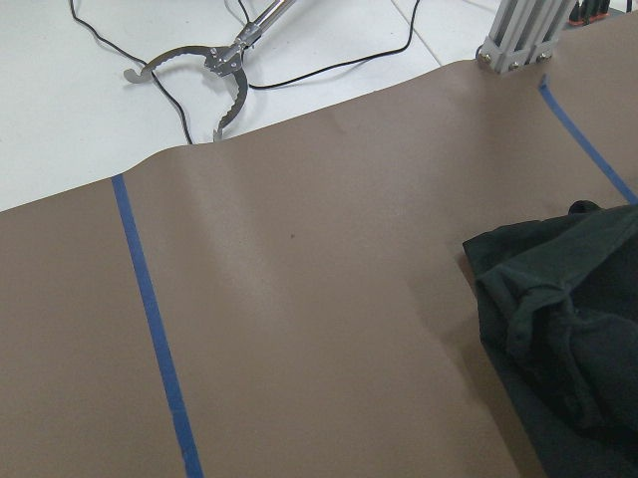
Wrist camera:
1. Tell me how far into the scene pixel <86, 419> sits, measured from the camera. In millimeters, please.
314 mm
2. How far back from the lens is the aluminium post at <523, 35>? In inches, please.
16.7 in
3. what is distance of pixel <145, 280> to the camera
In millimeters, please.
360 mm
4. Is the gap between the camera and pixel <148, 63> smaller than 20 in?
no
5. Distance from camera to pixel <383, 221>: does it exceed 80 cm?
no
